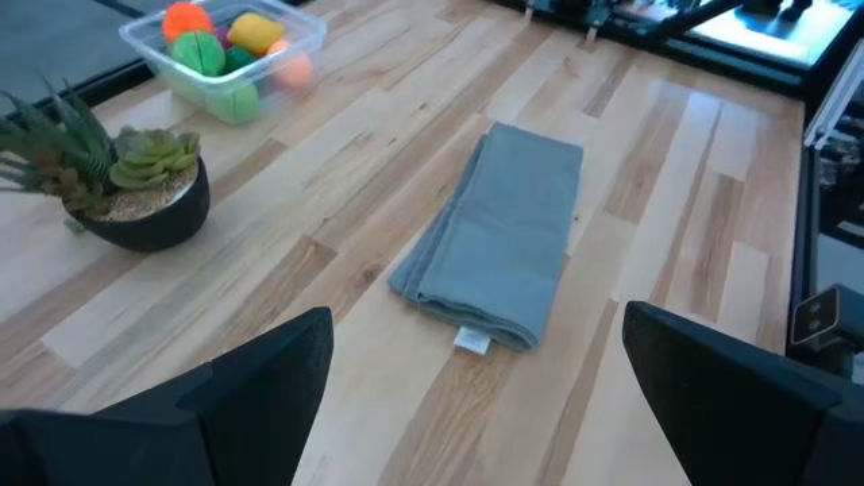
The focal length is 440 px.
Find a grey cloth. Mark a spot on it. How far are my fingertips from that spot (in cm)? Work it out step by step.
Where the fingertips would meet: at (476, 324), depth ≈ 11.0 cm
Grey cloth: at (478, 272), depth ≈ 35.9 cm
Ahead = object depth − fingertip depth = 35.9 − 11.0 = 24.9 cm
Right of the fingertips ≈ 2.5 cm
Down from the fingertips ≈ 0.1 cm
Distance = √(ahead² + right² + down²) = √(24.9² + 2.5² + 0.1²) = 25.0 cm
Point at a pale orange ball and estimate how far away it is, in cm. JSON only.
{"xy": [294, 74], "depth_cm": 51.0}
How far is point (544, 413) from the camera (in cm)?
31.2
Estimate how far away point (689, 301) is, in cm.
38.1
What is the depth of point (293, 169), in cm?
45.1
